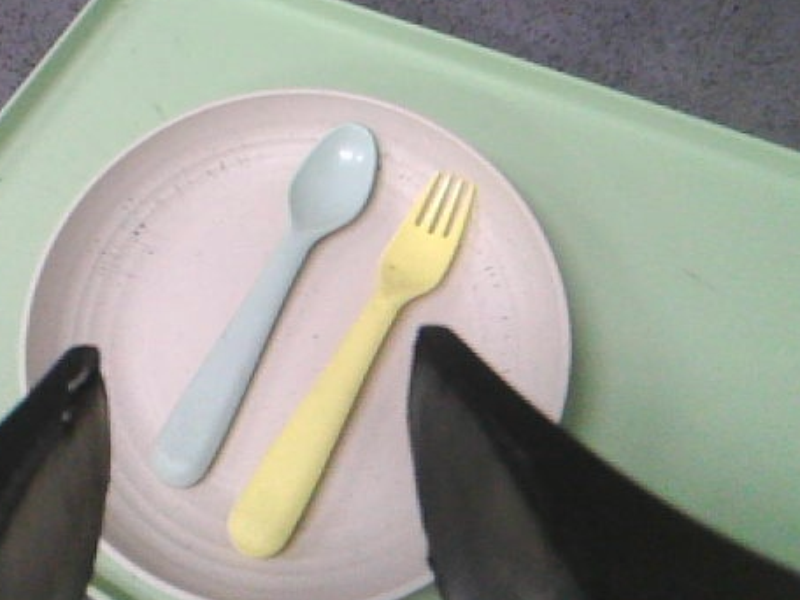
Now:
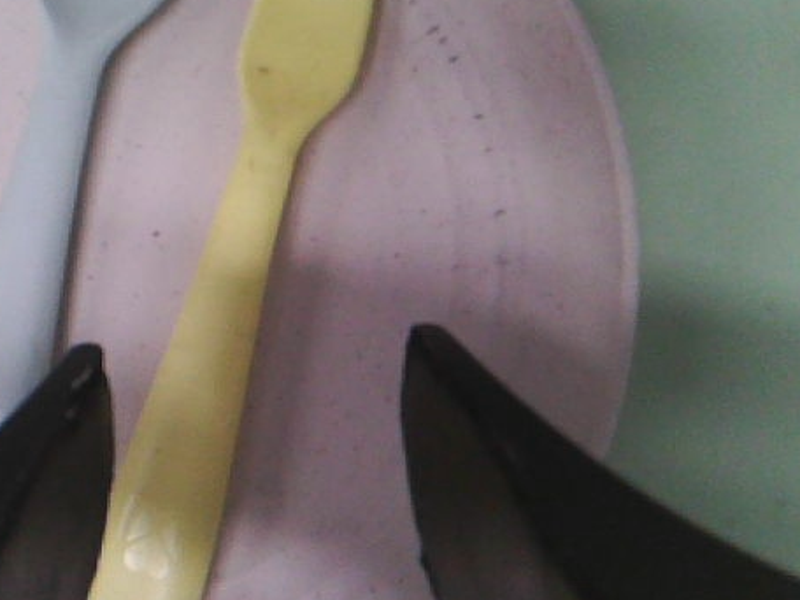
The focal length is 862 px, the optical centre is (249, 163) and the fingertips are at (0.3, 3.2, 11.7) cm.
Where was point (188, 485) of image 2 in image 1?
[301, 464]
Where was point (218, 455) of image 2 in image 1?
[320, 452]
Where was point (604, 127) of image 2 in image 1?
[561, 325]
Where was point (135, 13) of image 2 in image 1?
[333, 224]
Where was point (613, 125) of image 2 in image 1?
[565, 324]
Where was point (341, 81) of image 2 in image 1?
[431, 280]
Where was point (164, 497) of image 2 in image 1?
[287, 467]
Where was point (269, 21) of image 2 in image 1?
[400, 244]
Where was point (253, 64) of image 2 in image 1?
[387, 262]
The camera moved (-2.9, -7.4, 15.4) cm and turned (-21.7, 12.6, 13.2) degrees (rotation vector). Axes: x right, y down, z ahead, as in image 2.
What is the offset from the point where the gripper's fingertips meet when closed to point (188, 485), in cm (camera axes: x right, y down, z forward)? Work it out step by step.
In image 1: (301, 464)
Lens distortion: small
Corrected for the turn = (301, 464) rotated by (21.7, -12.6, -13.2) degrees = (140, 131)
Parallax in y = 131 − 485 = -354 px
Pixels from centre = 131 − 163 = -32 px
Depth = (focal length × move down − pixels from centre × move ahead) ÷ parallax = (862 × (-7.4) − (-32) × 15.4) ÷ (-354) = (-6378.8 − (-492.8)) ÷ (-354) = -5886 ÷ (-354) = 16.6 cm
Right of the camera = (x − centre x) × depth ÷ focal length = (188 − 249) × 16.6 ÷ 862 = -1.2 cm
Down from the camera = (y − centre y) × depth ÷ focal length = (485 − 163) × 16.6 ÷ 862 = 6.2 cm
From the fingertips = (right, down, depth) − fingertips = (-1.2, 6.2, 16.6) − (0.3, 3.2, 11.7) = (-1.5, 3.0, 4.9) cm
Between the fingers? no
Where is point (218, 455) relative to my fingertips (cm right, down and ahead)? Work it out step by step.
In image 1: (320, 452)
Lens distortion: small
Corrected for the turn = (320, 452) rotated by (21.7, -12.6, -13.2) degrees = (155, 116)
Parallax in y = 116 − 455 = -339 px
Pixels from centre = 116 − 163 = -47 px
Depth = (focal length × move down − pixels from centre × move ahead) ÷ parallax = (862 × (-7.4) − (-47) × 15.4) ÷ (-339) = (-6378.8 − (-723.8)) ÷ (-339) = -5655 ÷ (-339) = 16.7 cm
Right of the camera = (x − centre x) × depth ÷ focal length = (218 − 249) × 16.7 ÷ 862 = -0.6 cm
Down from the camera = (y − centre y) × depth ÷ focal length = (455 − 163) × 16.7 ÷ 862 = 5.7 cm
From the fingertips = (right, down, depth) − fingertips = (-0.6, 5.7, 16.7) − (0.3, 3.2, 11.7) = (-0.9, 2.5, 5.0) cm
Between the fingers? no
